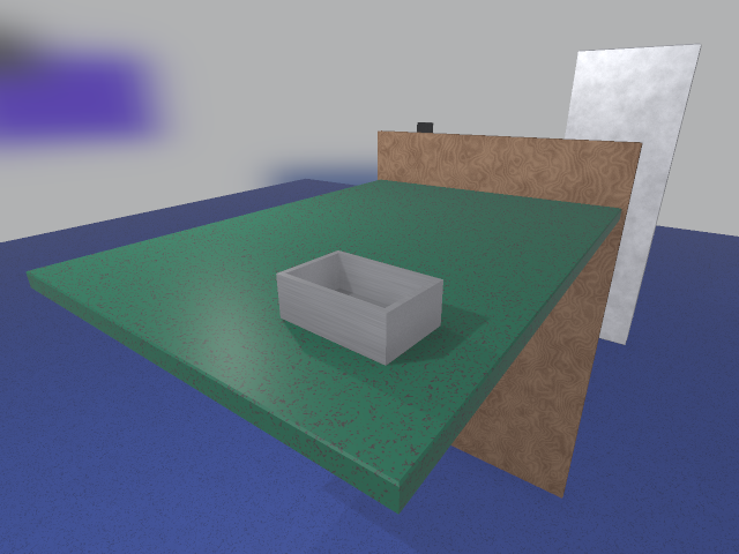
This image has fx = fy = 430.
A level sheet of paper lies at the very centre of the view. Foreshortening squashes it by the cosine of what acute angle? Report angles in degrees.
Approx. 67°.

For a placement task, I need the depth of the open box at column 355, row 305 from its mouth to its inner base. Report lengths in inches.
Approx. 2 in.

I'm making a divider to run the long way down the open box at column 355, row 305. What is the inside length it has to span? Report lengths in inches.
Approx. 6 in.

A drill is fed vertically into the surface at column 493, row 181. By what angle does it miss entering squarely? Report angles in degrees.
Approx. 90°.

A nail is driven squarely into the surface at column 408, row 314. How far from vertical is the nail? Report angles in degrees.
Approx. 90°.

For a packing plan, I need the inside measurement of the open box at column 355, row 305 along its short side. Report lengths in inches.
Approx. 3 in.

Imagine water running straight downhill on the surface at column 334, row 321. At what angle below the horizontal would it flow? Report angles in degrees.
Approx. 90°.

